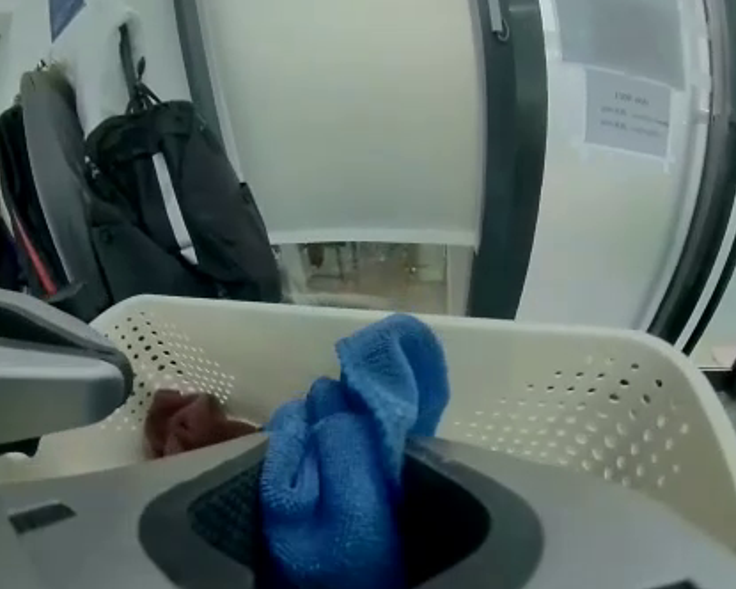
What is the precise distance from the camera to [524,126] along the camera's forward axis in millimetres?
603

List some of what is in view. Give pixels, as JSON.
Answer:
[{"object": "blue towel", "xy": [341, 478]}]

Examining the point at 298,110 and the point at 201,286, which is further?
the point at 298,110

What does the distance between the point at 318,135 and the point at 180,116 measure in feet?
1.59

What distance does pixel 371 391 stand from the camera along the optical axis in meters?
0.10

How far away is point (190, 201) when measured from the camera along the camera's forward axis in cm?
39.5

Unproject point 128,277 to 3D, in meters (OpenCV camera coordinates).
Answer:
(-0.406, -0.033, 0.353)

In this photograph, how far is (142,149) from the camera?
0.39m

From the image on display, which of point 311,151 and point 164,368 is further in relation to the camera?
point 311,151

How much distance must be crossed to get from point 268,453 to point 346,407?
0.115 feet

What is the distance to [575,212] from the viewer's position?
705 mm

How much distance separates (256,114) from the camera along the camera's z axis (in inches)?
31.29

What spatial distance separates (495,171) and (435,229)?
0.874ft

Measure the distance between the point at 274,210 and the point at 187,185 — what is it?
62.6 centimetres

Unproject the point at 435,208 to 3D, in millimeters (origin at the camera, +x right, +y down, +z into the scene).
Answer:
(220, -277, 840)

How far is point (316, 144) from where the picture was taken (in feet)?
2.68

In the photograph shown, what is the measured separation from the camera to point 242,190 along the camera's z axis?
18.49 inches
